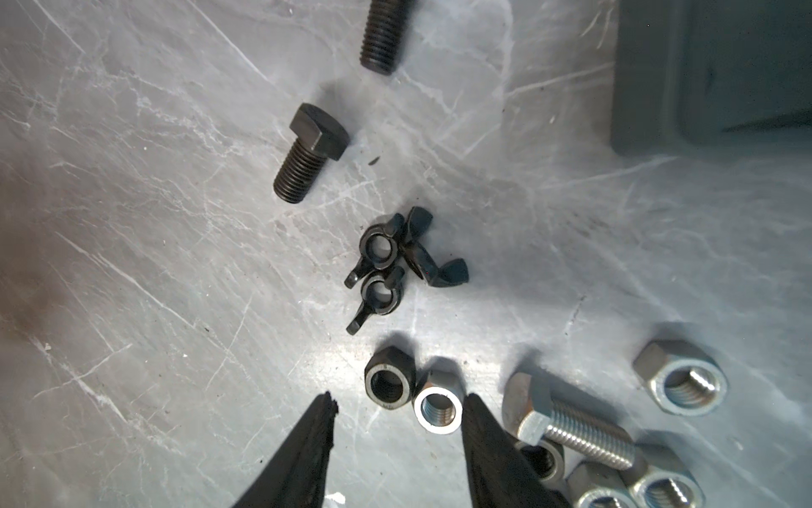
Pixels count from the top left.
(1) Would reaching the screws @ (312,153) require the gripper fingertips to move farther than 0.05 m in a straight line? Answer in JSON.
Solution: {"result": true}
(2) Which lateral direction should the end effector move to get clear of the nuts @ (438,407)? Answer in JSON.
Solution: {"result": "left"}
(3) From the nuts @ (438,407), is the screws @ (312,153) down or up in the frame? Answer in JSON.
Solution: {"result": "up"}
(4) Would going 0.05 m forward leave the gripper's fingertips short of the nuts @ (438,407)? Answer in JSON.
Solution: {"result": false}
